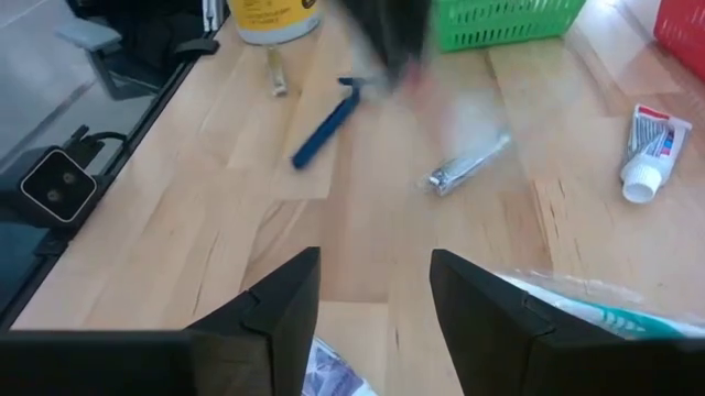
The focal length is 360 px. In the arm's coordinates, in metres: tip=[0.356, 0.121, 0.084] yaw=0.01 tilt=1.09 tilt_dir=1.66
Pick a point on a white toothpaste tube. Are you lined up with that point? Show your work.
White toothpaste tube: pixel (644, 149)
Spot straight below the gripper: (400, 361)
Offset right in the picture ≈ 0.166 m
Offset up in the picture ≈ 0.114 m
Picture right, in the arm's axes = (cos(yaw), sin(yaw)) = (cos(0.01), sin(0.01)) = (1.000, 0.010)
Picture up, in the arm's axes = (-sin(yaw), cos(yaw)) = (-0.010, 1.000)
Move = offset right × picture right + offset up × picture up = 0.166 × (1.000, 0.010) + 0.114 × (-0.010, 1.000) = (0.165, 0.116) m
Target = tip + move = (0.356, 0.121) + (0.165, 0.116) = (0.521, 0.237) m
Distance to move = √(0.165² + 0.116²) = 0.202 m
Lined up (within 0.02 m)? 0.202 ≥ 0.02, so no
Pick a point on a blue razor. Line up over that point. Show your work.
Blue razor: pixel (325, 123)
Spot straight below the gripper: (400, 361)
Offset right in the picture ≈ -0.047 m
Offset up in the picture ≈ 0.199 m
Picture right, in the arm's axes = (cos(yaw), sin(yaw)) = (cos(0.01), sin(0.01)) = (1.000, 0.010)
Picture up, in the arm's axes = (-sin(yaw), cos(yaw)) = (-0.010, 1.000)
Move = offset right × picture right + offset up × picture up = -0.047 × (1.000, 0.010) + 0.199 × (-0.010, 1.000) = (-0.049, 0.199) m
Target = tip + move = (0.356, 0.121) + (-0.049, 0.199) = (0.307, 0.320) m
Distance to move = √((-0.049)² + 0.199²) = 0.205 m
Lined up to begin with (within 0.02 m)? 0.205 ≥ 0.02, so no
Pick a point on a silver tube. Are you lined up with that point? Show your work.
Silver tube: pixel (468, 165)
Spot straight below the gripper: (400, 361)
Offset right in the picture ≈ 0.059 m
Offset up in the picture ≈ 0.123 m
Picture right, in the arm's axes = (cos(yaw), sin(yaw)) = (cos(0.01), sin(0.01)) = (1.000, 0.010)
Picture up, in the arm's axes = (-sin(yaw), cos(yaw)) = (-0.010, 1.000)
Move = offset right × picture right + offset up × picture up = 0.059 × (1.000, 0.010) + 0.123 × (-0.010, 1.000) = (0.058, 0.124) m
Target = tip + move = (0.356, 0.121) + (0.058, 0.124) = (0.414, 0.245) m
Distance to move = √(0.058² + 0.124²) = 0.137 m
Lined up (within 0.02 m)? 0.137 ≥ 0.02, so no
